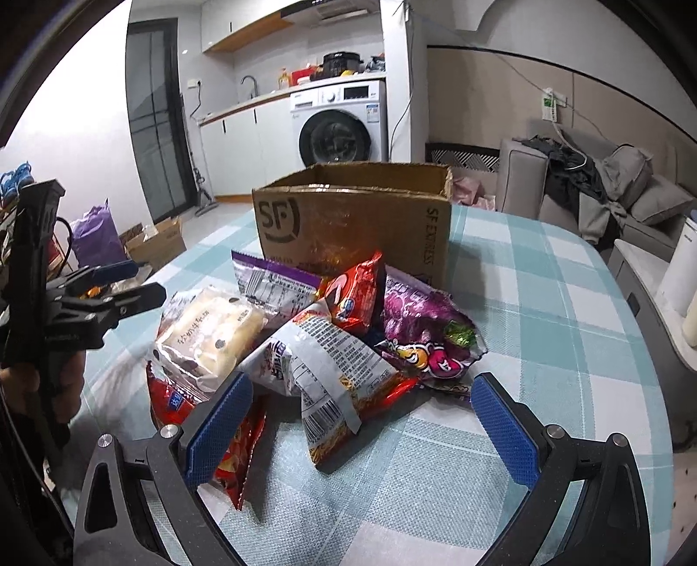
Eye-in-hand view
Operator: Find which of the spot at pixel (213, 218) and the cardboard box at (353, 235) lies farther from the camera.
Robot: spot at pixel (213, 218)
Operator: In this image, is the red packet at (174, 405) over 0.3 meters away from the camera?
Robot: Nope.
